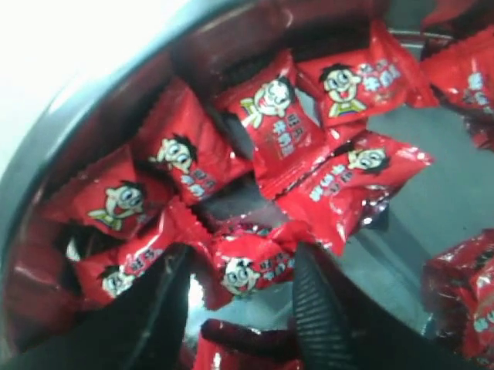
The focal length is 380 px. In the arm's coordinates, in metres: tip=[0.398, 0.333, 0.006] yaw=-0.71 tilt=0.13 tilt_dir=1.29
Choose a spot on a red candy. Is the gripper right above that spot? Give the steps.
Red candy: at (179, 140)
Going straight down, the gripper lands at: (243, 270)
Offset right in the image ~ -0.020 m
Offset up in the image ~ 0.041 m
Image right, in the arm's axes = (cos(yaw), sin(yaw)) = (cos(-0.71), sin(-0.71)) = (0.758, -0.652)
Image up, in the arm's axes = (-sin(yaw), cos(yaw)) = (0.652, 0.758)
Move = offset right * image right + offset up * image up = -0.020 * (0.758, -0.652) + 0.041 * (0.652, 0.758) = (0.012, 0.044) m
Target = tip + move = (0.398, 0.333) + (0.012, 0.044) = (0.410, 0.377) m
Distance to move = sqrt(0.012**2 + 0.044**2) = 0.046 m
Lined up (within 0.02 m)? 0.046 >= 0.02, so no
